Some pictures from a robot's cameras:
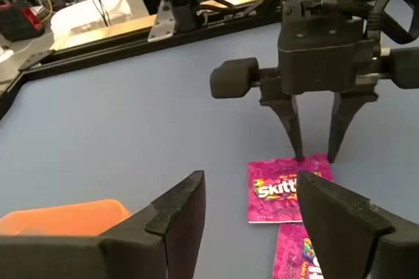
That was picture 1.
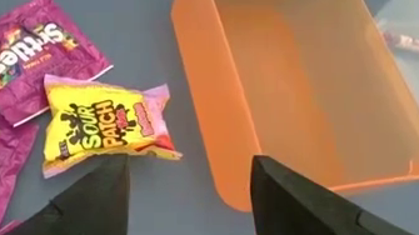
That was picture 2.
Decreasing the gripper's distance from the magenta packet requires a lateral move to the left.
